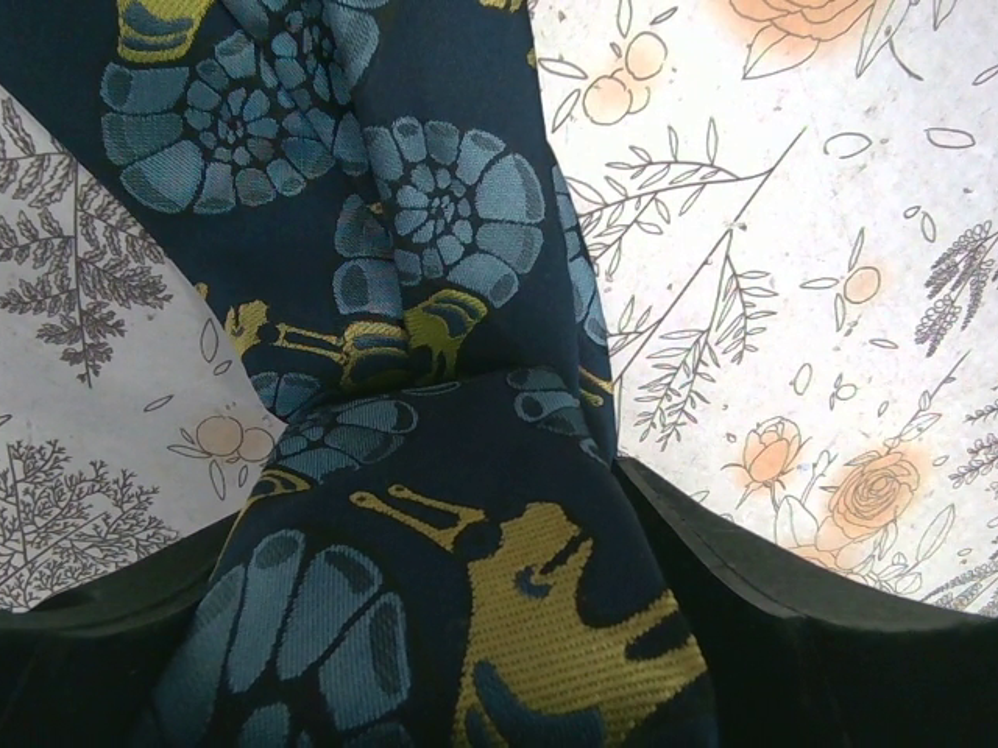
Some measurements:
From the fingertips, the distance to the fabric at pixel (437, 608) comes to 77 mm.
